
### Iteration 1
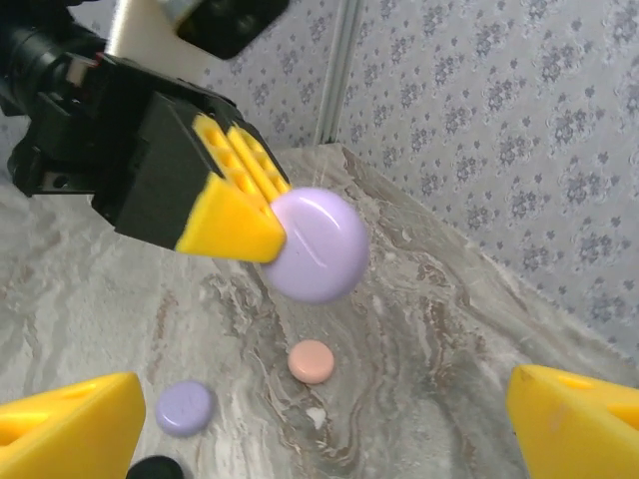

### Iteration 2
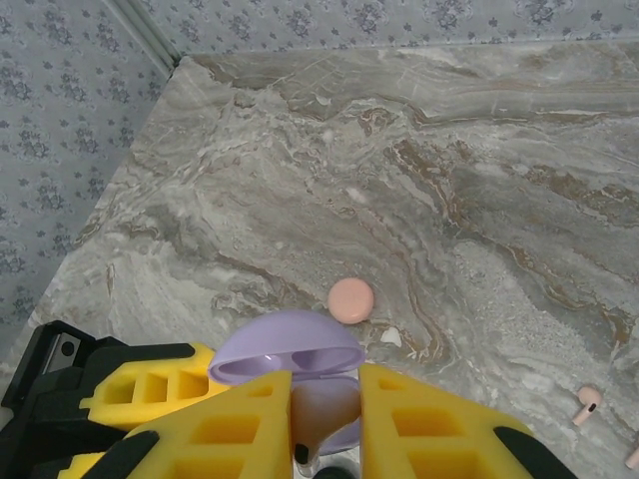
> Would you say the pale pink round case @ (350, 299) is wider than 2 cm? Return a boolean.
True
